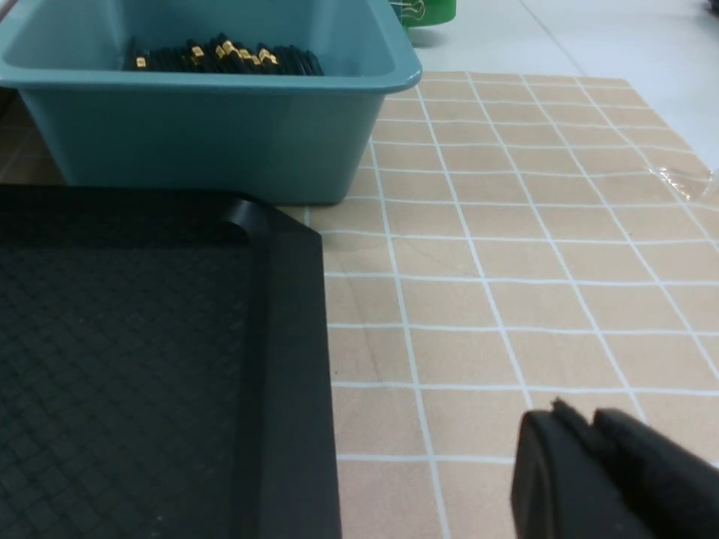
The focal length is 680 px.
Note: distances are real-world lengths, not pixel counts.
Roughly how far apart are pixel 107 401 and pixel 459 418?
0.154 meters

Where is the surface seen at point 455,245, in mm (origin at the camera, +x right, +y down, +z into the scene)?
(58, -15, 413)

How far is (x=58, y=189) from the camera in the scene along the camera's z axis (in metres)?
0.391

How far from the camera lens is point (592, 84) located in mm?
644

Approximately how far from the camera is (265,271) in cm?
32.9

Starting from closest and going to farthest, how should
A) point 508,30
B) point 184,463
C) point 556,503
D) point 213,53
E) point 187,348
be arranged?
point 556,503, point 184,463, point 187,348, point 213,53, point 508,30

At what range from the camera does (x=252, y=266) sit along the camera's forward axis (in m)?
0.369

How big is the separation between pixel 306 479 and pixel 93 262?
19.5 cm

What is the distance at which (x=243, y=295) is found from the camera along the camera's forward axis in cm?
35.1

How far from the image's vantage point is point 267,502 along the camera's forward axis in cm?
22.3

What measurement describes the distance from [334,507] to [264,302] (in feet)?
0.360

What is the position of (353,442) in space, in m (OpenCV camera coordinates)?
(-0.002, 0.074, 0.289)

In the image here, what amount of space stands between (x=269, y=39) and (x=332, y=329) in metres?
0.368

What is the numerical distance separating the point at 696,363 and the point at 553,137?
0.247m

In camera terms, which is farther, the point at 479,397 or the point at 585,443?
the point at 479,397

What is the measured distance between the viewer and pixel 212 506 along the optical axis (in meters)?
0.251

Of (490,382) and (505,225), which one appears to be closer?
(490,382)

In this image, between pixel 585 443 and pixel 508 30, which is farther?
pixel 508 30

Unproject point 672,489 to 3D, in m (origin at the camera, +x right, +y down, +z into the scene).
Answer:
(0.039, 0.027, 0.086)

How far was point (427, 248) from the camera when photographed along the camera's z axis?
408 mm

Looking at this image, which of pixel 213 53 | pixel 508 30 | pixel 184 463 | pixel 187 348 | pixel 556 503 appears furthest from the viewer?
pixel 508 30

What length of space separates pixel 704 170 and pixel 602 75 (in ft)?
0.595

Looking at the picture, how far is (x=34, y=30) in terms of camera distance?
0.391 meters
